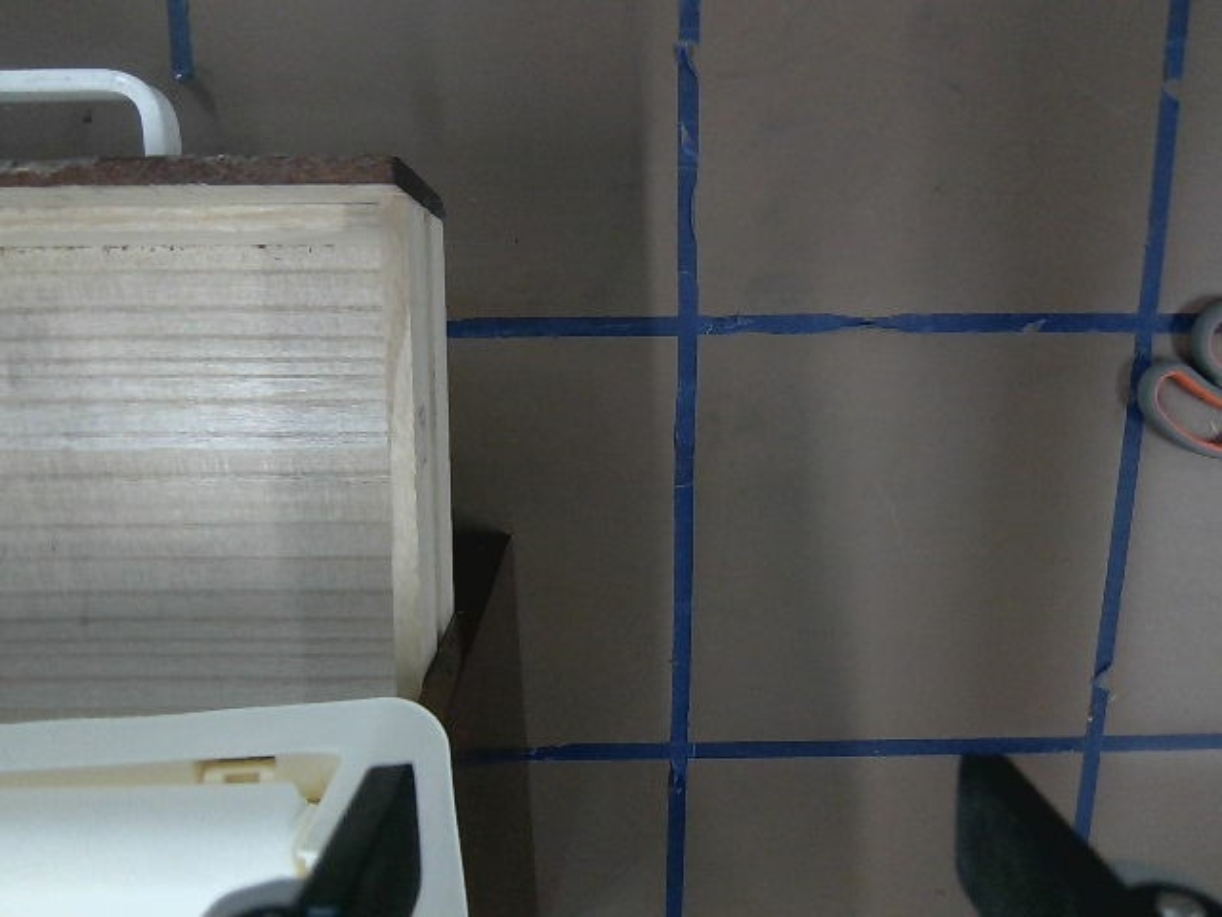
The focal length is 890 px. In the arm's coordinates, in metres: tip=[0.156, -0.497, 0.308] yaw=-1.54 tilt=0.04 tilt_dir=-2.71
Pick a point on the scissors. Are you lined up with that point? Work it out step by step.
Scissors: at (1165, 371)
Where the gripper would land: (629, 481)
Error right in the image ≈ 0.276 m
Error up in the image ≈ 0.053 m
Image right, in the arm's axes = (cos(yaw), sin(yaw)) = (cos(-1.54), sin(-1.54)) = (0.031, -1.000)
Image up, in the arm's axes = (-sin(yaw), cos(yaw)) = (1.000, 0.031)
Move = error right × image right + error up × image up = 0.276 × (0.031, -1.000) + 0.053 × (1.000, 0.031) = (0.062, -0.274) m
Target = tip + move = (0.156, -0.497) + (0.062, -0.274) = (0.218, -0.771) m
Distance to move = √(0.062² + (-0.274)²) = 0.281 m
Lined up (within 0.02 m)? 0.281 ≥ 0.02, so no
